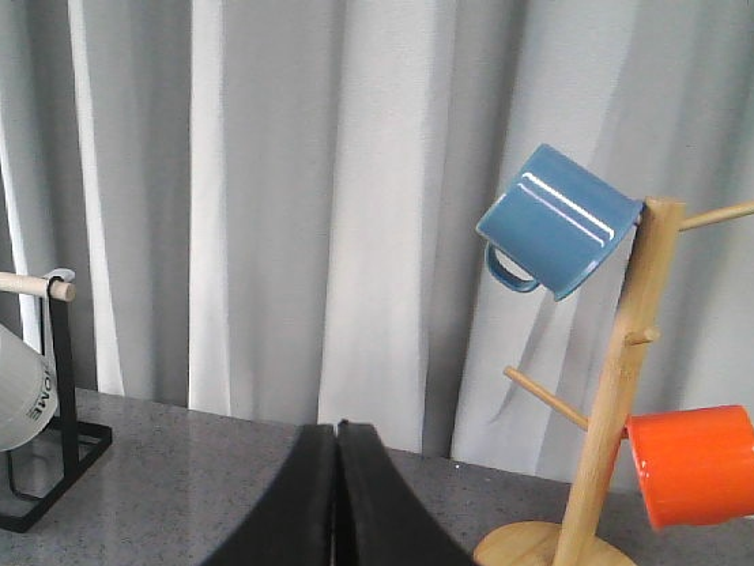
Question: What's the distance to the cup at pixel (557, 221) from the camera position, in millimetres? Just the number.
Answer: 372

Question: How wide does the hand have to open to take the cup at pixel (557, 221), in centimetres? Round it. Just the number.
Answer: 6

